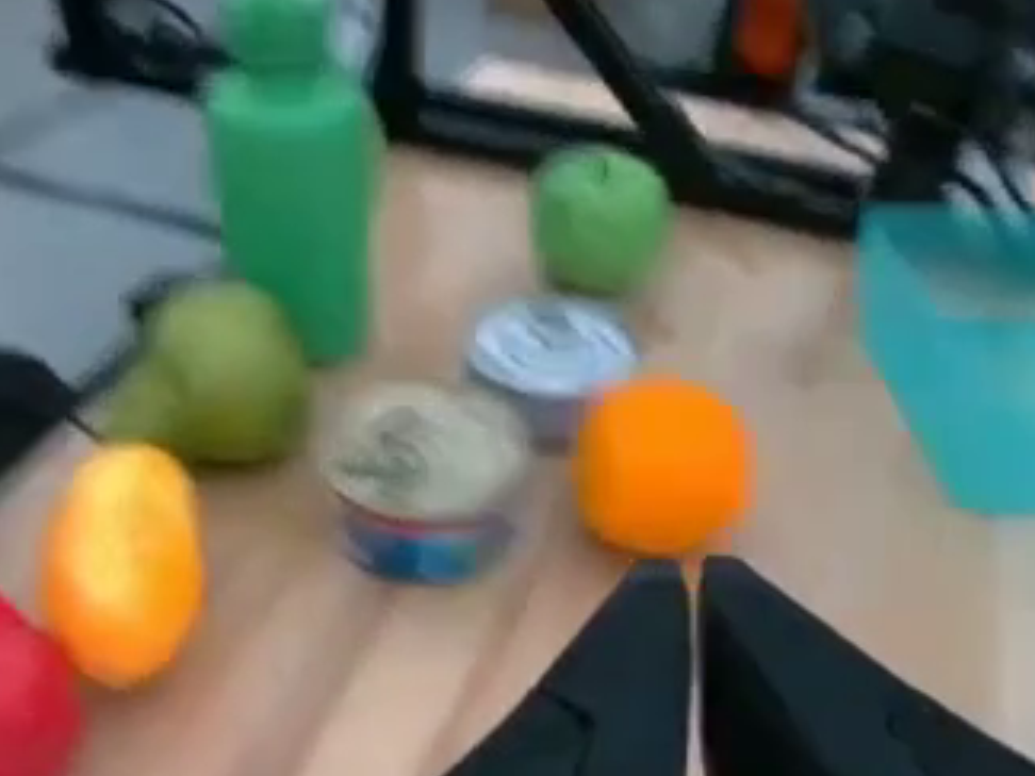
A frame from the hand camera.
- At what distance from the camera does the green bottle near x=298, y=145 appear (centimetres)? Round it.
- Estimated at 45 cm.
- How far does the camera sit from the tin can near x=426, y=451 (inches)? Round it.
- Approximately 17 in.
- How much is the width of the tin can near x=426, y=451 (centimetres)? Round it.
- 8 cm wide.
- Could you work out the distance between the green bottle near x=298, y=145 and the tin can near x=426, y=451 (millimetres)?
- Estimated: 150 mm.
